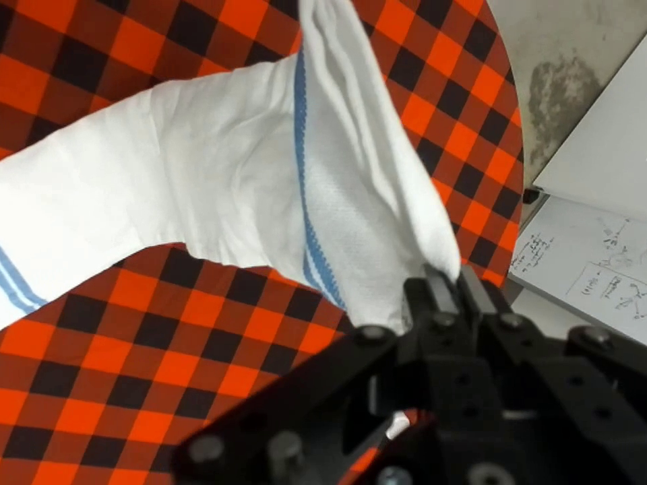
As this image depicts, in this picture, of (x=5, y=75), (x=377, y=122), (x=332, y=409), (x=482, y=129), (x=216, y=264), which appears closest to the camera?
(x=332, y=409)

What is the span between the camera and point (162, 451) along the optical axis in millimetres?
637

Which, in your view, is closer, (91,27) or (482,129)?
(91,27)

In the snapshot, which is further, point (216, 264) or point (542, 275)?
point (542, 275)

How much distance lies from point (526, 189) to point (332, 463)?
69.65 inches

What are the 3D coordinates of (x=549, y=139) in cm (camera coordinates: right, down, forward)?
(77.2, -35.1, 164.5)

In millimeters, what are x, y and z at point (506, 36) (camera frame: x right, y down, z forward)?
(556, -626, 1472)

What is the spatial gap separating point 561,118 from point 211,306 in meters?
1.487

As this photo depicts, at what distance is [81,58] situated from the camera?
0.477 meters

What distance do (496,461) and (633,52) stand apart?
6.614 ft

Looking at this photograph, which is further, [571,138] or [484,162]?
[571,138]

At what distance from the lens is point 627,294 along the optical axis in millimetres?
1363

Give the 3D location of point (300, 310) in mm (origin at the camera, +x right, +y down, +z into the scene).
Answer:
(-30, 90, 649)

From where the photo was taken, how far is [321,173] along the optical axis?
17.2 cm

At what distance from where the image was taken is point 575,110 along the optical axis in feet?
5.406

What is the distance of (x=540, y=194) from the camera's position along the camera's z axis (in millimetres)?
1716

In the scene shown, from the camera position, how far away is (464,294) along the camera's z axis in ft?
0.486

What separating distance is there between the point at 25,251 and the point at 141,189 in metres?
0.081

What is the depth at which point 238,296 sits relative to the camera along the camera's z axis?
0.610 m

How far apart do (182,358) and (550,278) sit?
52.30 inches

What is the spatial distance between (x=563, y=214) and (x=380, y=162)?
1.685 meters

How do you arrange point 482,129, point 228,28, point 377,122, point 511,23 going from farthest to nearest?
point 511,23, point 482,129, point 228,28, point 377,122

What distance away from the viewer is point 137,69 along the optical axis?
496mm
